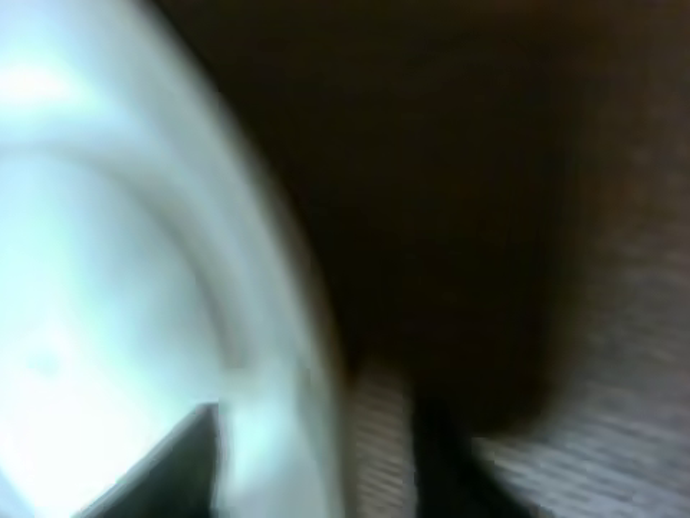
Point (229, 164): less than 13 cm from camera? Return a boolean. True
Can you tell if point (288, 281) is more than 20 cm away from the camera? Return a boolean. False
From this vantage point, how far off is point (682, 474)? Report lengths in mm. 91 mm.
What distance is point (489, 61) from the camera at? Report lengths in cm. 9.0 cm.
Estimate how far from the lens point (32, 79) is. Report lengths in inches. 4.4 in.
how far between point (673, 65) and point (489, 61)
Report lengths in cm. 2.9 cm.
